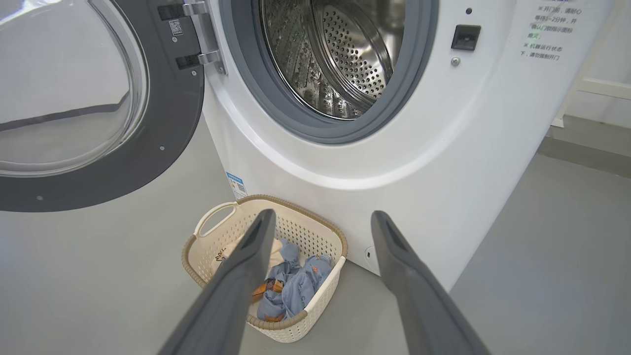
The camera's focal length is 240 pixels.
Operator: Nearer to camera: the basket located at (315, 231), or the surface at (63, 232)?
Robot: basket located at (315, 231)
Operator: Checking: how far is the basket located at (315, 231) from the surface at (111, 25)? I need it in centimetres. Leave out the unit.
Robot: 46.3
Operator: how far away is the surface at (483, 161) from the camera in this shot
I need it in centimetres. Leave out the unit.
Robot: 25.3
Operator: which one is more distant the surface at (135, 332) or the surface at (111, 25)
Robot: surface at (135, 332)
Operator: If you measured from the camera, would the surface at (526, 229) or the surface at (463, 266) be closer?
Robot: surface at (463, 266)
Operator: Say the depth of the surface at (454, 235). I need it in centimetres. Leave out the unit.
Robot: 32.7
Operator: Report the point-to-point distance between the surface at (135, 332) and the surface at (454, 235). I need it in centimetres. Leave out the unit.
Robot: 59.1
